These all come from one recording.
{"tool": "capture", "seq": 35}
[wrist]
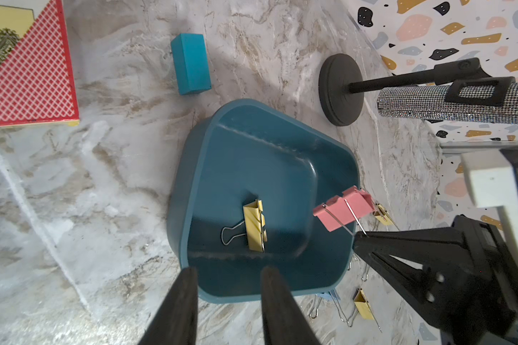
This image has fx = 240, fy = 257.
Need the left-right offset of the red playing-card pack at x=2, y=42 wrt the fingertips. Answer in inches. 5.8 left
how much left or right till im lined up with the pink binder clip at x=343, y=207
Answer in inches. 3.8 right
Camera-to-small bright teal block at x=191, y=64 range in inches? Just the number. 9.0
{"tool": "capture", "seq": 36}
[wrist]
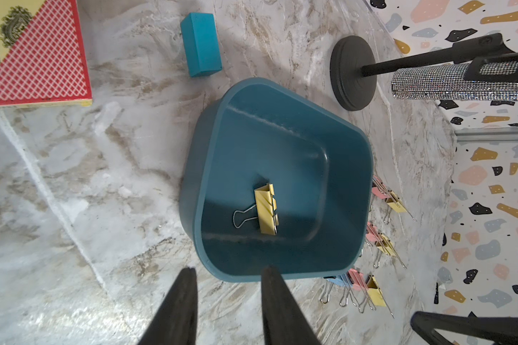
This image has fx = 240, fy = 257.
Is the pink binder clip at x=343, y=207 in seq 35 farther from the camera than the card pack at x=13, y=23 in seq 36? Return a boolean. True
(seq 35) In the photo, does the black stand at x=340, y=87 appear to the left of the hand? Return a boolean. False
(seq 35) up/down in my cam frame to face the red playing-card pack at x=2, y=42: up
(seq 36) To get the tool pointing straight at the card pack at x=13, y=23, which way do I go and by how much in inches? 5.5 left, 3.2 up
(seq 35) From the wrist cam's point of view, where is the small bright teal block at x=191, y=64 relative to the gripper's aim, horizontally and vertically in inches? 1.4 left, 1.8 up
